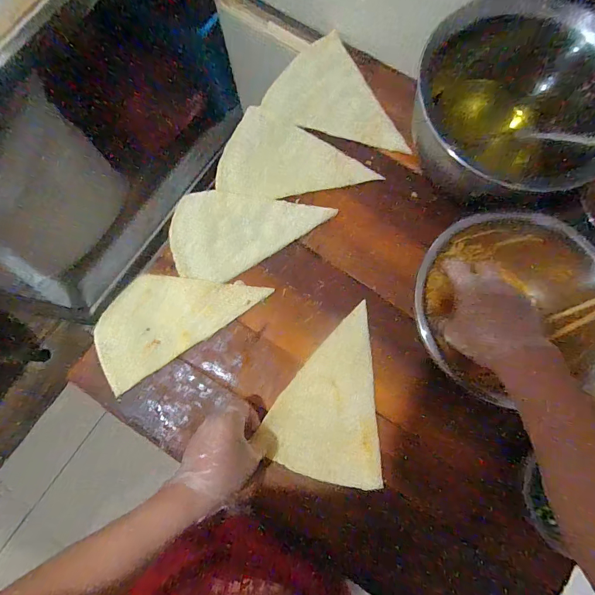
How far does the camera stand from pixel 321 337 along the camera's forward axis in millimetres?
513

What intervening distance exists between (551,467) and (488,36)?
21.26 inches

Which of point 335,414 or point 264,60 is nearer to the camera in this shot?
point 335,414

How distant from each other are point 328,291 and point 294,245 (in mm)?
87

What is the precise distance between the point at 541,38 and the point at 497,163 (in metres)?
0.151

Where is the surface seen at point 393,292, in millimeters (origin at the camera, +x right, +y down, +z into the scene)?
(137, -7, 507)

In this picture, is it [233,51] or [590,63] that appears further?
[233,51]

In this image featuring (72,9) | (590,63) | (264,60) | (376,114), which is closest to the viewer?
(590,63)

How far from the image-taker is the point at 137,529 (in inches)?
13.45

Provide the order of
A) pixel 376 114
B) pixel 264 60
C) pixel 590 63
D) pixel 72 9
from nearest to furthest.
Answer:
1. pixel 590 63
2. pixel 376 114
3. pixel 72 9
4. pixel 264 60

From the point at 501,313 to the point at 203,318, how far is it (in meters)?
0.413

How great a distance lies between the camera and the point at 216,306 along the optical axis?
0.514 metres

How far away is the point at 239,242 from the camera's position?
0.531m

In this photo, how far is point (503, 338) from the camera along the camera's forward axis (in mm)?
461

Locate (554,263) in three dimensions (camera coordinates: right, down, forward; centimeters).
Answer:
(32.8, -4.4, 45.1)

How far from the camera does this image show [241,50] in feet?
2.523

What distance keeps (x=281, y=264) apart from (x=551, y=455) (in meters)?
0.401

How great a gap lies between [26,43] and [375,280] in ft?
2.320

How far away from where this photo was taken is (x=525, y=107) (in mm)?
488

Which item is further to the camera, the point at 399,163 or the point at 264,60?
the point at 264,60

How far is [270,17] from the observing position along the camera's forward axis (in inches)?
27.53

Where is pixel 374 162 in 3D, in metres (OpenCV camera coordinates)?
(0.122, -0.213, 0.558)

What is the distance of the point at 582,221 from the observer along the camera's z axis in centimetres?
44.2
